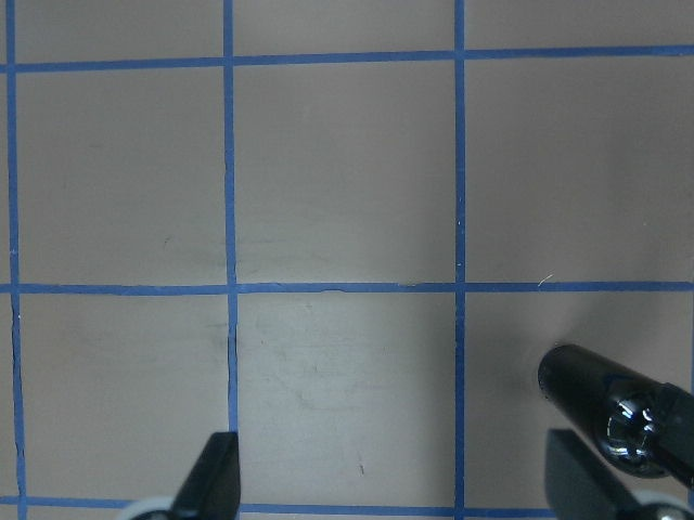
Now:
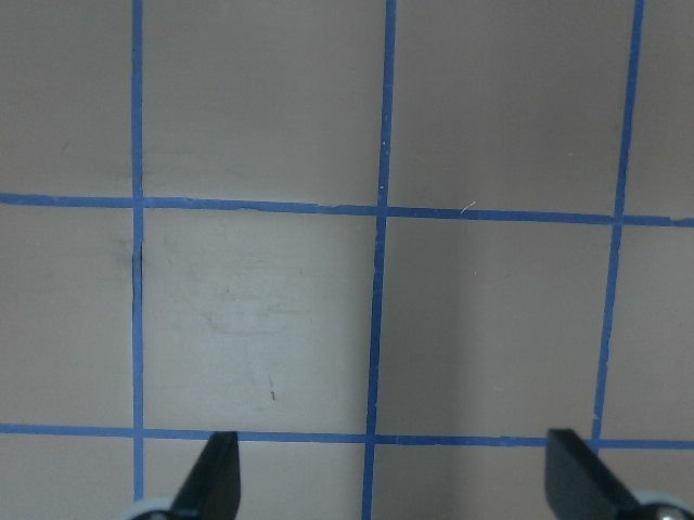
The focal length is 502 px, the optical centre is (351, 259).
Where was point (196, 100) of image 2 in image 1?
[283, 193]
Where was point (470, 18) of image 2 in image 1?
[535, 103]
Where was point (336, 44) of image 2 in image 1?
[410, 135]
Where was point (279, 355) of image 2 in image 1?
[366, 430]
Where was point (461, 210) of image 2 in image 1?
[538, 283]
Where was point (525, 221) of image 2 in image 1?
[603, 291]
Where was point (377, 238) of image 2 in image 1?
[457, 314]
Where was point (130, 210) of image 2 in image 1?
[225, 296]
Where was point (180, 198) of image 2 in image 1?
[270, 283]
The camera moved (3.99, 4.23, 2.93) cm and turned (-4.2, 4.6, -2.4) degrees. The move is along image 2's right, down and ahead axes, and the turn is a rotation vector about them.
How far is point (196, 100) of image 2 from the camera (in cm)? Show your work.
Match in image 1: (283, 193)
Lens distortion: small
With the camera's turn undone = (283, 193) rotated by (4.2, -4.6, 2.4) degrees = (244, 150)
Disparity in y = 150 − 100 = 50 px
Pixels from centre = 150 − 259 = -109 px
Depth = (focal length × move down − pixels from centre × move ahead) ÷ disparity = (502 × 4.23 − (-109) × 2.93) ÷ 50 = (2123.46 − (-319.37)) ÷ 50 = 2442.83 ÷ 50 = 48.9 cm
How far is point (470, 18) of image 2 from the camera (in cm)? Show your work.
Match in image 1: (535, 103)
Lens distortion: small
With the camera's turn undone = (535, 103) rotated by (4.2, -4.6, 2.4) degrees = (502, 73)
Disparity in y = 73 − 18 = 55 px
Pixels from centre = 73 − 259 = -186 px
Depth = (focal length × move down − pixels from centre × move ahead) ÷ disparity = (502 × 4.23 − (-186) × 2.93) ÷ 55 = (2123.46 − (-544.98)) ÷ 55 = 2668.44 ÷ 55 = 48.5 cm
